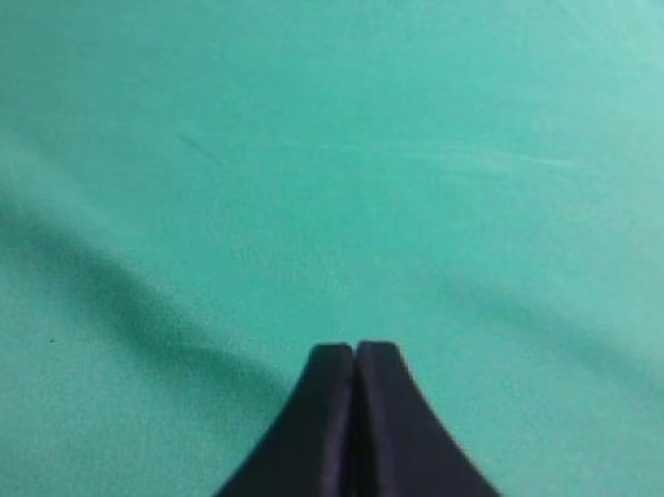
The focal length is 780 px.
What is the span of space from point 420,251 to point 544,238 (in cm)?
4.9

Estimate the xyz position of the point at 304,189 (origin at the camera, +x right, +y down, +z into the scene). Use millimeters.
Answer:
(-11, -23, 304)

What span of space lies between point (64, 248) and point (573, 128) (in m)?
0.22

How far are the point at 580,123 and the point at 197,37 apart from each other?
18.8cm

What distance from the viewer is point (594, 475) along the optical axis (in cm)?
22.1

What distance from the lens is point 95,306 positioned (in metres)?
0.25

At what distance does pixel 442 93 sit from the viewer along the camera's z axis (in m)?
0.36

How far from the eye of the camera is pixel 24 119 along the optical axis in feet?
1.06

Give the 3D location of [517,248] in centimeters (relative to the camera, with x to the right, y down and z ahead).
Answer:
(6.8, 0.0, 28.7)

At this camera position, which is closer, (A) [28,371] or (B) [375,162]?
(A) [28,371]

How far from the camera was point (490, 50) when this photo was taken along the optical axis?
0.40 metres

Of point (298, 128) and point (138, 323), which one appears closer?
point (138, 323)

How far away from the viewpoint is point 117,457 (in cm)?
21.2

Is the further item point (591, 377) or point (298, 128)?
point (298, 128)

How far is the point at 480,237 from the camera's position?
0.29 metres

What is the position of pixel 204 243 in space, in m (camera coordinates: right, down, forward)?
(-0.045, -0.002, 0.276)

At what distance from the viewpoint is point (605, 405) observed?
0.781 feet

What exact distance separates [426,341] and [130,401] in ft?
0.30

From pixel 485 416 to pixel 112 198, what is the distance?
15.3 cm

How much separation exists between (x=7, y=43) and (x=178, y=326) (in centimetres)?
19.6

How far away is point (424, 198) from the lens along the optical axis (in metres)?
0.30
